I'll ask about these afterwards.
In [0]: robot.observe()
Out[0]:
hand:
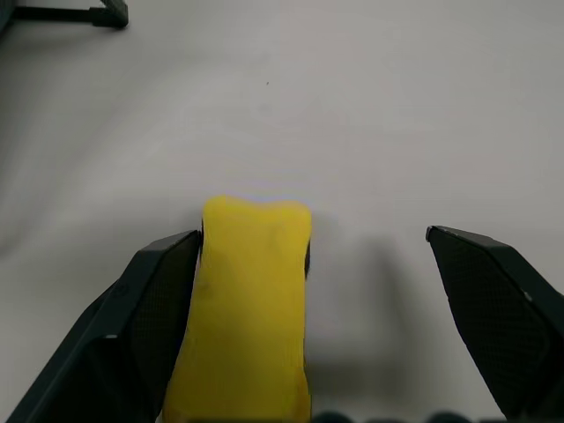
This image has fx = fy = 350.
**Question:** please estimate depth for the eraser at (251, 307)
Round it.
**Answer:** About 0.09 m.

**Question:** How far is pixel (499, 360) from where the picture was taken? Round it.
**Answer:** About 0.07 m.

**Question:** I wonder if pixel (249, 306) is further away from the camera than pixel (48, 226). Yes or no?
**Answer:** No.

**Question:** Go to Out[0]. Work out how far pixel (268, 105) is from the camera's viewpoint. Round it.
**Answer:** About 0.15 m.

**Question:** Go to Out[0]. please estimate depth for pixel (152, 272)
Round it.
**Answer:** About 0.07 m.

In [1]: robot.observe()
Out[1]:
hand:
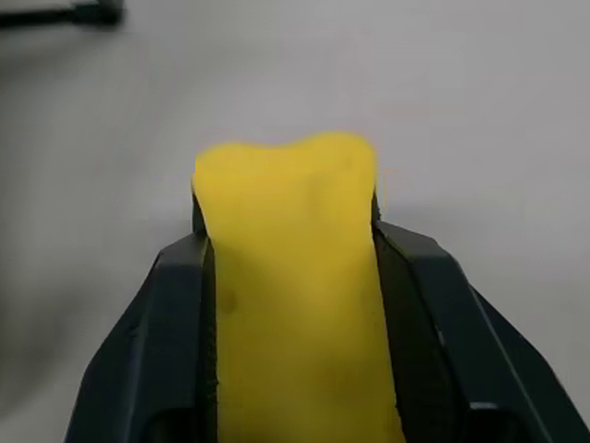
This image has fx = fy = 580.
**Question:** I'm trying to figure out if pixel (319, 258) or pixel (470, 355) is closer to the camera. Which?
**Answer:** Pixel (470, 355).

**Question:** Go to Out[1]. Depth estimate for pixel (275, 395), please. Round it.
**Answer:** About 0.08 m.

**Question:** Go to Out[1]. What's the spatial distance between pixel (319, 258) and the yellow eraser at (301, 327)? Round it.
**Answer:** About 0.01 m.

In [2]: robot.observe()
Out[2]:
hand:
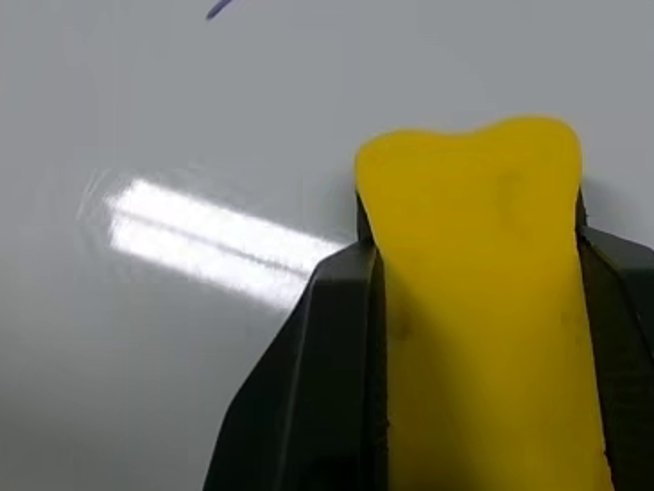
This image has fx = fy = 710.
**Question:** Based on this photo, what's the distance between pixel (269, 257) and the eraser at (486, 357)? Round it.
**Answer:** About 0.04 m.

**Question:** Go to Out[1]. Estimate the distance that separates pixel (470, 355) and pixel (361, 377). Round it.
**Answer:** About 0.02 m.

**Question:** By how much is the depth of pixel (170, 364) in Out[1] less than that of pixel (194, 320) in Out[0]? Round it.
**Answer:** 0.02 m.

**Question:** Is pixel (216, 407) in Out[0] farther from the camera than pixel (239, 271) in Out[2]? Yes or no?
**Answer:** No.

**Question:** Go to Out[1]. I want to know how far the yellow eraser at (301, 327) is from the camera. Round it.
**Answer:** About 0.09 m.

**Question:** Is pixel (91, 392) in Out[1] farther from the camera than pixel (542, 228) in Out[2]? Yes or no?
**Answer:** No.

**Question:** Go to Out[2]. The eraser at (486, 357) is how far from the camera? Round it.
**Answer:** About 0.09 m.

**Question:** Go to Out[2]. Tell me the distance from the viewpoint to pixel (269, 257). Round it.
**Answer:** About 0.12 m.

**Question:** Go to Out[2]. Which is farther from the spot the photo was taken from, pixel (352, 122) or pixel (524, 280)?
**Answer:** Pixel (352, 122).

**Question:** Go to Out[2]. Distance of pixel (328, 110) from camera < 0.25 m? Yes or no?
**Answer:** Yes.

